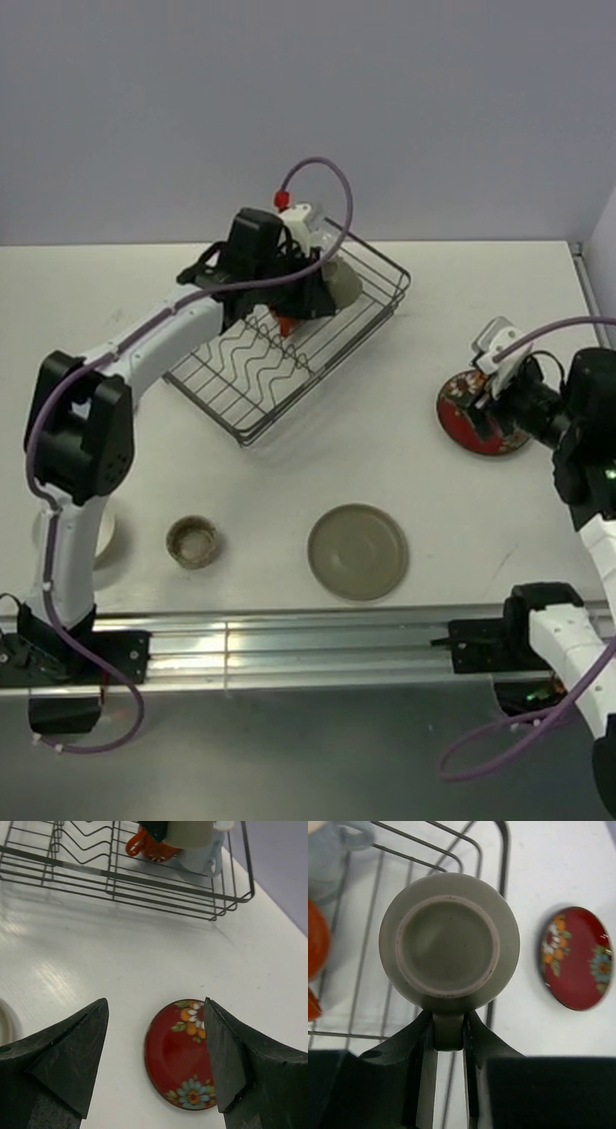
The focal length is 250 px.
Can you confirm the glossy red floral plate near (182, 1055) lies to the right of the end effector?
yes
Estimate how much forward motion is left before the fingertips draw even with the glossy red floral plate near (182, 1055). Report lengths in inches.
2.7 inches
